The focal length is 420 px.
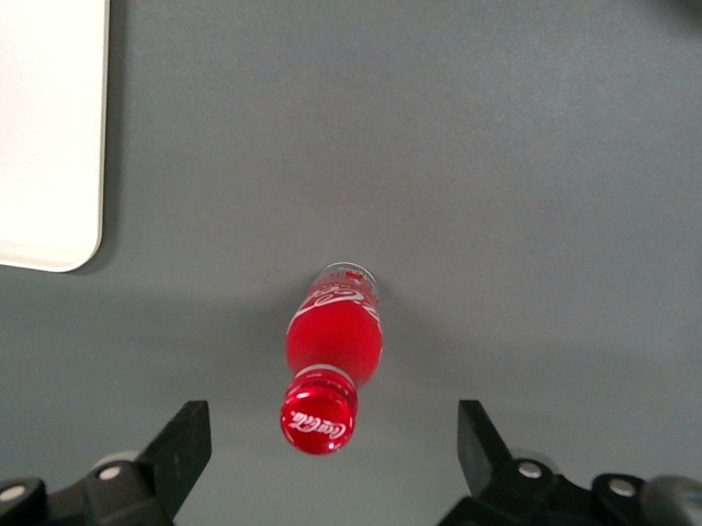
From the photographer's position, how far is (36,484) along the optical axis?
0.345 feet

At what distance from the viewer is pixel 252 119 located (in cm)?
30.8

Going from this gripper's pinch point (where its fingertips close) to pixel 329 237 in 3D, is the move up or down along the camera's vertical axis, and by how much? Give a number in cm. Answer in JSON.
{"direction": "up", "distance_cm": 7.3}

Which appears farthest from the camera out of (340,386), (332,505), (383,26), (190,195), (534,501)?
(332,505)

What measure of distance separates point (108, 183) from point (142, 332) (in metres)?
0.119

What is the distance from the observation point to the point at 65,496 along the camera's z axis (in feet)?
0.317

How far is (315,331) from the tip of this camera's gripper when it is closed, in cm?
5.7

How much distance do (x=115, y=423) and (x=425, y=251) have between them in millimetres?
293

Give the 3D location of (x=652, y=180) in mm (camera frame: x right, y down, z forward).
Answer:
(225, -63, 318)

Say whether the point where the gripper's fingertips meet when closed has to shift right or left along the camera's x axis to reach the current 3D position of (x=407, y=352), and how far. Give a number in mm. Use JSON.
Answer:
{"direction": "right", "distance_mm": 51}

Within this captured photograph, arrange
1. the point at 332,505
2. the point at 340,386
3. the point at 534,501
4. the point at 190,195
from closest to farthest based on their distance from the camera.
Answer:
the point at 534,501, the point at 340,386, the point at 190,195, the point at 332,505

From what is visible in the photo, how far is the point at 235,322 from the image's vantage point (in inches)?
13.23

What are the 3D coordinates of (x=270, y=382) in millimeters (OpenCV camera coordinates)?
(-70, 98, 345)

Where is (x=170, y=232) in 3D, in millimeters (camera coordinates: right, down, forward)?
(-142, -24, 323)

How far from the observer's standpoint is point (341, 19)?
29.7cm

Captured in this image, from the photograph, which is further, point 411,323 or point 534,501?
point 411,323

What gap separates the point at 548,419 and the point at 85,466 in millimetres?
396

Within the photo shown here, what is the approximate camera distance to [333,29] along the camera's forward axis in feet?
0.977

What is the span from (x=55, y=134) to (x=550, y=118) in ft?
1.193

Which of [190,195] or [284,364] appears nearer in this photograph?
[190,195]

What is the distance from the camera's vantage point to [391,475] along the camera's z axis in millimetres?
361

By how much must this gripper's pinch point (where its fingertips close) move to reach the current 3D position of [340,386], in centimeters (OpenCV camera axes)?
(0.4, -0.6, 0.7)

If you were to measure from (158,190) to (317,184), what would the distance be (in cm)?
12.0

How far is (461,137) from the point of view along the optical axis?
1.022ft

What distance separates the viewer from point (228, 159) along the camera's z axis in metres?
0.313

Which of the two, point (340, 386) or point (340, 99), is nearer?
point (340, 386)

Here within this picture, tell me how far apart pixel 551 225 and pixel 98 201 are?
340 mm
